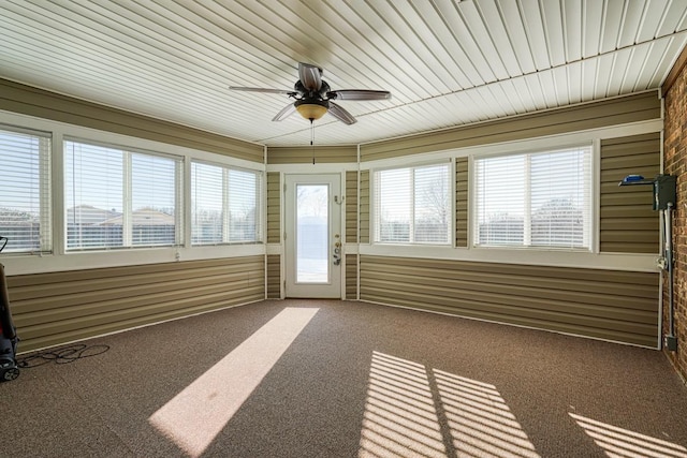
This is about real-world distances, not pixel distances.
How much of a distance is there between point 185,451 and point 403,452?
1.22 metres

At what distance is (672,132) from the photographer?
10.2 ft

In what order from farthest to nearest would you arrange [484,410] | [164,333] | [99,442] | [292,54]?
[164,333], [292,54], [484,410], [99,442]

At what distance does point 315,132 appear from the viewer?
16.4 ft

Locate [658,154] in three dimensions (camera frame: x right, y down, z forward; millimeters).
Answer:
(3197, -752, 3438)

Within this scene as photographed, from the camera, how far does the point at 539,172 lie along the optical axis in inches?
162

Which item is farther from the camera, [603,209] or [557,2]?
[603,209]

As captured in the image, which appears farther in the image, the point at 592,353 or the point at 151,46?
the point at 592,353

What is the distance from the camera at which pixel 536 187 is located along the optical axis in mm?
4125

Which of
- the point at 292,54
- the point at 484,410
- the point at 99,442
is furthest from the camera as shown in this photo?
the point at 292,54

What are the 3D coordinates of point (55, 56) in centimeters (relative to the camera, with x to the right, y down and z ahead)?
(-239, -143, 281)

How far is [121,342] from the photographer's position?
12.0ft

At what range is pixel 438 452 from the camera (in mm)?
1912

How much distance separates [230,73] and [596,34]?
2977 mm

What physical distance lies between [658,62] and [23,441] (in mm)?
5340

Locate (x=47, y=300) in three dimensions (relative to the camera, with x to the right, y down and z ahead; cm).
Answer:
(-303, 74, 347)

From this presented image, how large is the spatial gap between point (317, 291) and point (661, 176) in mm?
4518

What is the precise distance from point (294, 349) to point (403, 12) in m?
3.06

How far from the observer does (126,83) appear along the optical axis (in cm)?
331

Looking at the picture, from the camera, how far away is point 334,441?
1984 mm

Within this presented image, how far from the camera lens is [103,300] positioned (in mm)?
3883

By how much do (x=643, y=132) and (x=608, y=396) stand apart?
2695 mm

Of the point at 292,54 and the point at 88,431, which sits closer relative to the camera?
the point at 88,431
